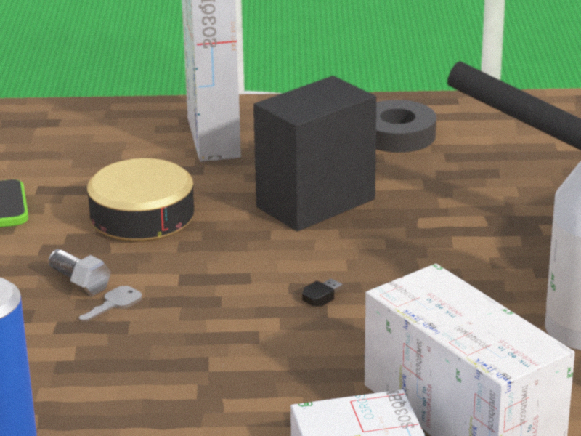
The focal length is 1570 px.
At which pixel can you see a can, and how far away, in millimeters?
(141, 200), 1238 millimeters

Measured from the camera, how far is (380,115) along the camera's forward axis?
1408 mm

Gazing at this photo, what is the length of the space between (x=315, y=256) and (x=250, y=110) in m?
0.274

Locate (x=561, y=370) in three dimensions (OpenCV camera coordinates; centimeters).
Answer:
(16.8, 9.4, 97.3)

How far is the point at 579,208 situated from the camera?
1062 millimetres

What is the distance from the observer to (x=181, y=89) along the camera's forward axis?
3.481m

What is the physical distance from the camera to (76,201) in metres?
1.310

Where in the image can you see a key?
(115,300)

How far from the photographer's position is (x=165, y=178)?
126.9 cm

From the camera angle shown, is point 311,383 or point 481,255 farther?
point 481,255

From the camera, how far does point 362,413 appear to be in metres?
0.999

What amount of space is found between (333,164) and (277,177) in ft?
0.153

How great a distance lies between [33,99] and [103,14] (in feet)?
7.949

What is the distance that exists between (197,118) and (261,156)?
0.106 metres

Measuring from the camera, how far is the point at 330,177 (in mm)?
1261

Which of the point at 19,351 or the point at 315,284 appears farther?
the point at 315,284

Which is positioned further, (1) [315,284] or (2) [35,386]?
(1) [315,284]

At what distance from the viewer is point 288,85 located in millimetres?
3490

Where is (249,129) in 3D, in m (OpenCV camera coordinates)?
(-0.037, -0.080, 1.425)
